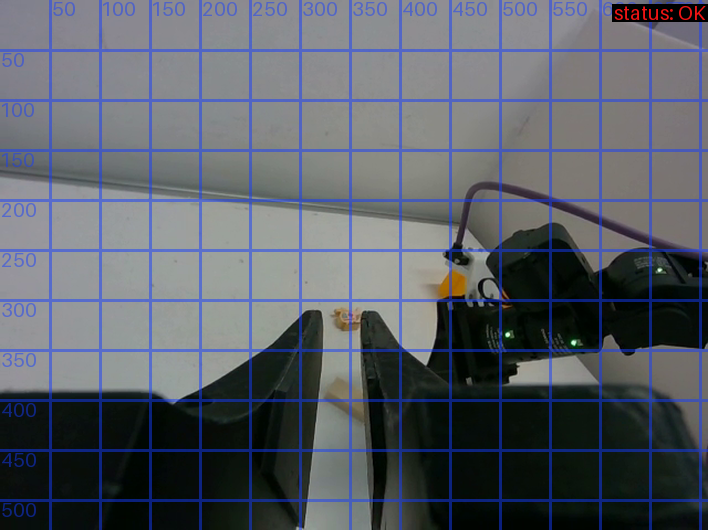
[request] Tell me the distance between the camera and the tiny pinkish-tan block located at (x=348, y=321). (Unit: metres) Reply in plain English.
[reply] Approximately 0.642 m.
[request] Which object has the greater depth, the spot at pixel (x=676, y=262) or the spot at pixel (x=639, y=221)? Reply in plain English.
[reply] The spot at pixel (x=639, y=221) is the farther one.
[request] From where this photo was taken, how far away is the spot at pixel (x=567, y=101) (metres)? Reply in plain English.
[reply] That's 0.909 m.
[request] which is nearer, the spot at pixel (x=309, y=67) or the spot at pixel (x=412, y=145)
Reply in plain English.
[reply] The spot at pixel (x=309, y=67) is closest.
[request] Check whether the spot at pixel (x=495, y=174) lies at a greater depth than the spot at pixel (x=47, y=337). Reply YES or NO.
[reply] YES
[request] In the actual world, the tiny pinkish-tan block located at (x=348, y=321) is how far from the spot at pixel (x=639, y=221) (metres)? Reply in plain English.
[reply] I'd say 0.575 m.
